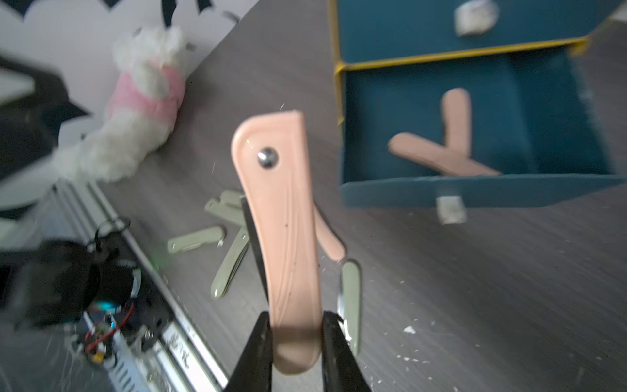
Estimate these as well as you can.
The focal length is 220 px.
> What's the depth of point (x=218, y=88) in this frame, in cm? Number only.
46.5
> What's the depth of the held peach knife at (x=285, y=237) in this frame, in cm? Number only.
7.1
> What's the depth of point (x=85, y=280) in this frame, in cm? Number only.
27.0
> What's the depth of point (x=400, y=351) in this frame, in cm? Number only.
25.2
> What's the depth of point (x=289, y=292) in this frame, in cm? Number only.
7.7
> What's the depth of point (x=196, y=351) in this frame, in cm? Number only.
30.5
